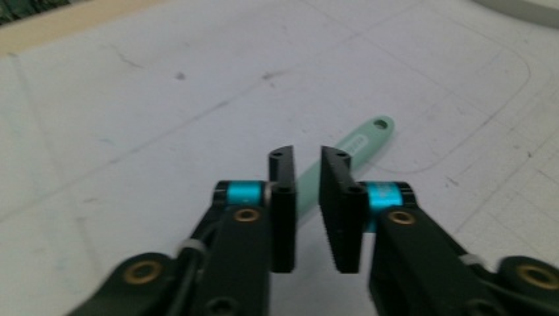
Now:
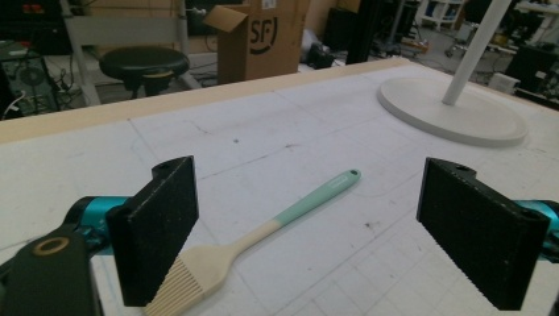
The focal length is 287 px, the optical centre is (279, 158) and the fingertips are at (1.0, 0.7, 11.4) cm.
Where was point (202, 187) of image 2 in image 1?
[108, 182]
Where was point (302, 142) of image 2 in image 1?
[293, 66]
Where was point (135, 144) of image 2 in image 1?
[12, 102]
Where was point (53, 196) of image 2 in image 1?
out of view
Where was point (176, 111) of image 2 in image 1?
[91, 30]
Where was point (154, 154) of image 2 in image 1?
[40, 121]
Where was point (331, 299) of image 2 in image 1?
out of view
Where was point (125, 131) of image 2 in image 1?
[4, 78]
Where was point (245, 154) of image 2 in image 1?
[193, 102]
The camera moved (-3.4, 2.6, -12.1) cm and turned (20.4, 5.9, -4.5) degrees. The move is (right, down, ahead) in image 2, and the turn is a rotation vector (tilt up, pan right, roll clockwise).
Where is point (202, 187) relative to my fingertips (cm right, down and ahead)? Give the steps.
Same point in image 1: (108, 182)
Lens distortion: small
With the camera's turn undone = (108, 182) rotated by (-20.4, -5.9, 4.5) degrees = (40, 281)
Disparity in x = 40 - 202 = -162 px
Pixels from centre = 40 - 279 = -239 px
Depth = (focal length * move right - pixels from centre * move ahead) / disparity = (287 * (-3.4) - (-239) * (-12.1)) / (-162) = (-975.8 - 2891.9) / (-162) = -3867.7 / (-162) = 23.9 cm
Right of the camera = (x - centre x) * depth / focal length = (202 - 279) * 23.9 / 287 = -6.4 cm
Down from the camera = (y - centre y) * depth / focal length = (187 - 158) * 23.9 / 287 = 2.4 cm
Offset = (right, down, depth) - fingertips = (-6.4, 2.4, 23.9) - (1.0, 0.7, 11.4) = (-7.4, 1.7, 12.5) cm
Between the fingers? no
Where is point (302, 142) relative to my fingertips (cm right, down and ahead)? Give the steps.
Same point in image 1: (293, 66)
Lens distortion: small
With the camera's turn undone = (293, 66) rotated by (-20.4, -5.9, 4.5) degrees = (266, 171)
Disparity in x = 266 - 302 = -36 px
Pixels from centre = 266 - 279 = -13 px
Depth = (focal length * move right - pixels from centre * move ahead) / disparity = (287 * (-3.4) - (-13) * (-12.1)) / (-36) = (-975.8 - 157.3) / (-36) = -1133.1 / (-36) = 31.5 cm
Right of the camera = (x - centre x) * depth / focal length = (302 - 279) * 31.5 / 287 = 2.5 cm
Down from the camera = (y - centre y) * depth / focal length = (142 - 158) * 31.5 / 287 = -1.8 cm
Offset = (right, down, depth) - fingertips = (2.5, -1.8, 31.5) - (1.0, 0.7, 11.4) = (1.5, -2.5, 20.1) cm
Between the fingers? no
